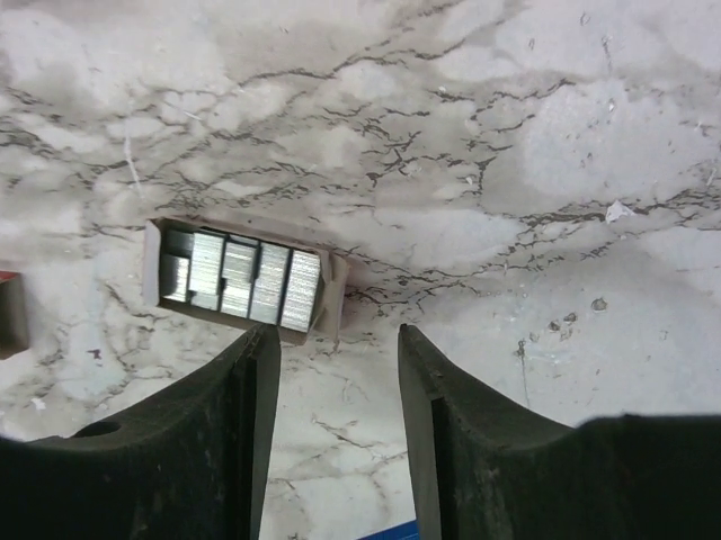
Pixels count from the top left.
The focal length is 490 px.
The picture puts the spot at column 398, row 28 at a depth of 7 inches.
The camera's distance to the spot at column 418, row 128 comes out to 7 inches.
Measured in 3D, the distance from the spot at column 451, row 259 to the spot at column 73, row 408 is 8 inches.
